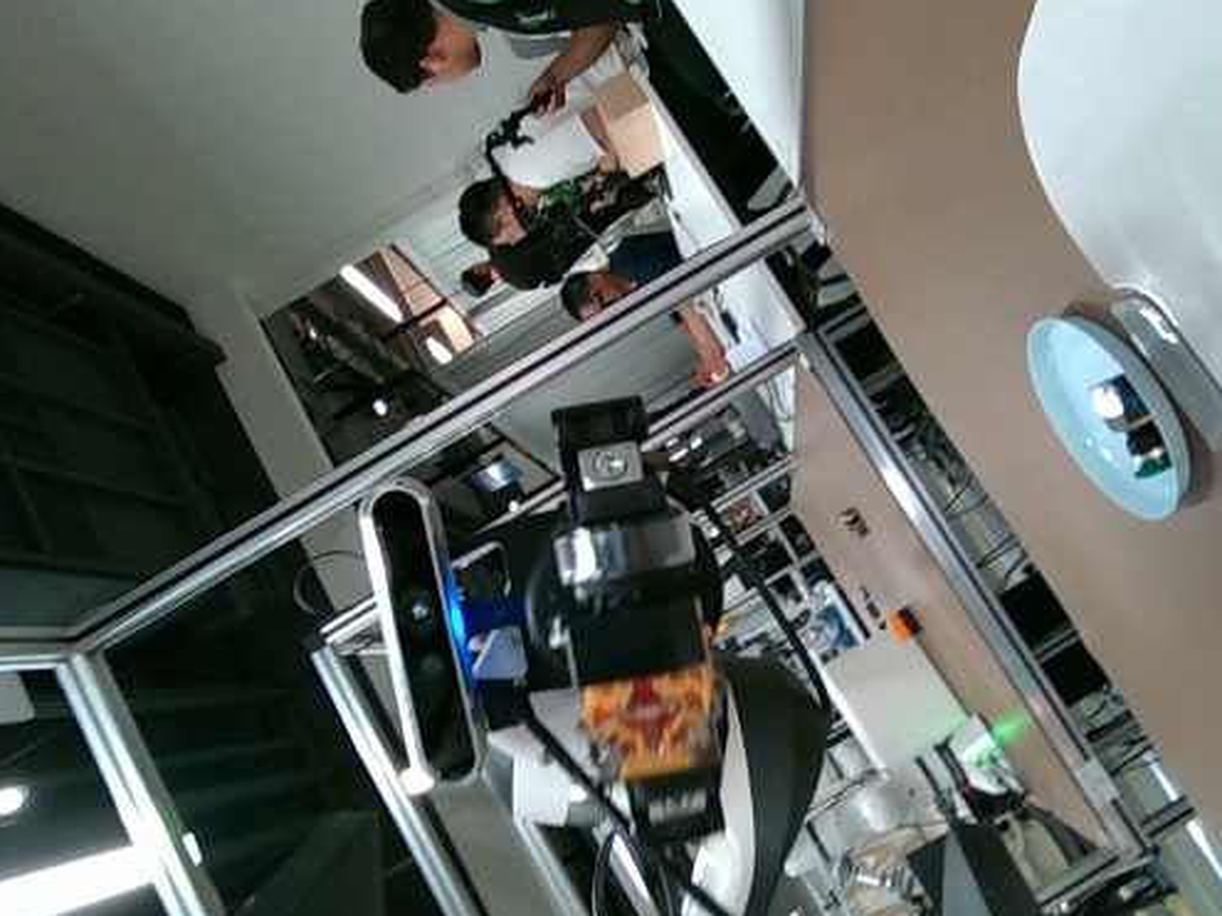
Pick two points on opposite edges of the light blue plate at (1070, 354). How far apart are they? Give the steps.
True size ≈ 17.6 cm
Edge pixels: (1052, 319), (1171, 510)
Size in the image = √((1171 - 1052)² + (510 - 319)²) = 225 px
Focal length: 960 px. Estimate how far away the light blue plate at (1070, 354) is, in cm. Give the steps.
Depth = focal length × true size / size in the image = 960 × 17.6 / 225 = 75.1 cm
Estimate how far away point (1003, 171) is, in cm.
73.3
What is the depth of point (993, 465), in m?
1.181
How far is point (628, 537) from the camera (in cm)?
33.9
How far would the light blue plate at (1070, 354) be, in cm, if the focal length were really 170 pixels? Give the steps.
Depth = focal length × true size / size in the image = 170 × 17.6 / 225 = 13.3 cm
